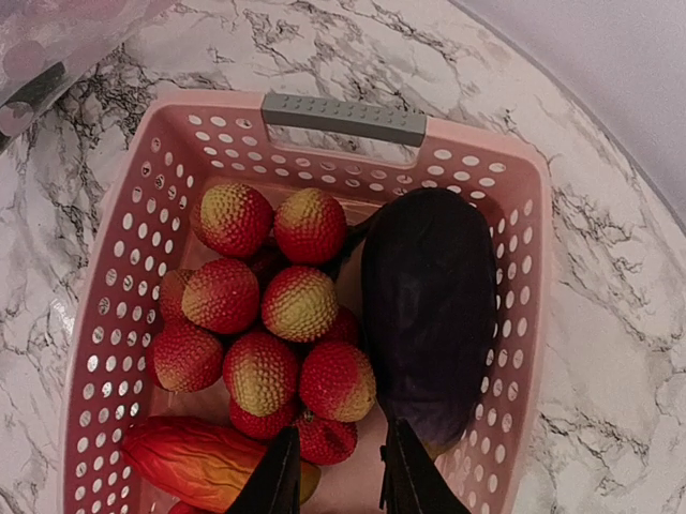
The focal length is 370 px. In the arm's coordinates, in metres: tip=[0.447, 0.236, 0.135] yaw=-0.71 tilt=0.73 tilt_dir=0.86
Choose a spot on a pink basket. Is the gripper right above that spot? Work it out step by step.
Pink basket: pixel (198, 139)
Where the gripper would land: (336, 411)
Offset right in the picture ≈ -0.081 m
Offset up in the picture ≈ 0.144 m
Picture right, in the arm's axes = (cos(yaw), sin(yaw)) = (cos(-0.71), sin(-0.71)) = (0.758, -0.652)
Picture up, in the arm's axes = (-sin(yaw), cos(yaw)) = (0.652, 0.758)
Move = offset right × picture right + offset up × picture up = -0.081 × (0.758, -0.652) + 0.144 × (0.652, 0.758) = (0.032, 0.162) m
Target = tip + move = (0.447, 0.236) + (0.032, 0.162) = (0.479, 0.398) m
Length of the move = √(0.032² + 0.162²) = 0.165 m
Lined up (within 0.02 m)? 0.165 ≥ 0.02, so no
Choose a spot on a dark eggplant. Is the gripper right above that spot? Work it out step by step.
Dark eggplant: pixel (427, 254)
Where the gripper would land: (336, 411)
Offset right in the picture ≈ 0.040 m
Offset up in the picture ≈ 0.067 m
Picture right, in the arm's axes = (cos(yaw), sin(yaw)) = (cos(-0.71), sin(-0.71)) = (0.758, -0.652)
Picture up, in the arm's axes = (-sin(yaw), cos(yaw)) = (0.652, 0.758)
Move = offset right × picture right + offset up × picture up = 0.040 × (0.758, -0.652) + 0.067 × (0.652, 0.758) = (0.074, 0.025) m
Target = tip + move = (0.447, 0.236) + (0.074, 0.025) = (0.521, 0.261) m
Length of the move = √(0.074² + 0.025²) = 0.078 m
Lined up (within 0.02 m)? 0.078 ≥ 0.02, so no
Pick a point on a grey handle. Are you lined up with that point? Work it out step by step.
Grey handle: pixel (351, 118)
Where the gripper would land: (336, 411)
Offset right in the picture ≈ 0.008 m
Offset up in the picture ≈ 0.129 m
Picture right, in the arm's axes = (cos(yaw), sin(yaw)) = (cos(-0.71), sin(-0.71)) = (0.758, -0.652)
Picture up, in the arm's axes = (-sin(yaw), cos(yaw)) = (0.652, 0.758)
Move = offset right × picture right + offset up × picture up = 0.008 × (0.758, -0.652) + 0.129 × (0.652, 0.758) = (0.090, 0.093) m
Target = tip + move = (0.447, 0.236) + (0.090, 0.093) = (0.537, 0.329) m
Length of the move = √(0.090² + 0.093²) = 0.129 m
Lined up (within 0.02 m)? 0.129 ≥ 0.02, so no
